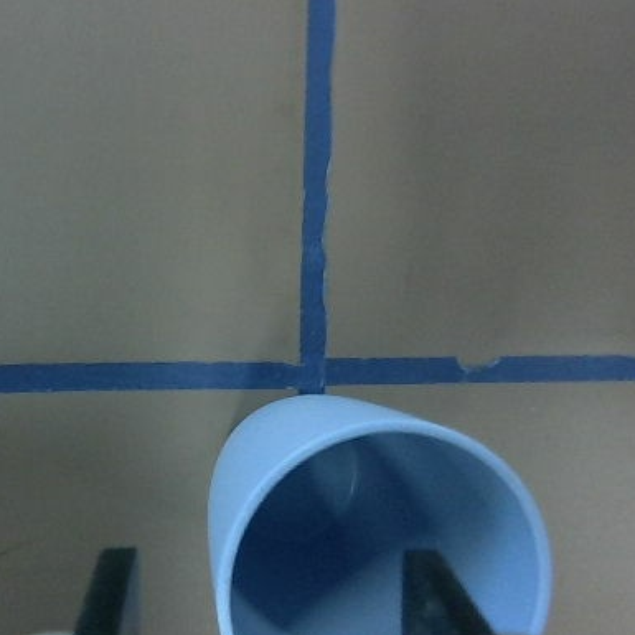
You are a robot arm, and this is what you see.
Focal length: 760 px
Input: How far from the tips of my gripper is the cup (m)?
Output: Around 0.119 m.
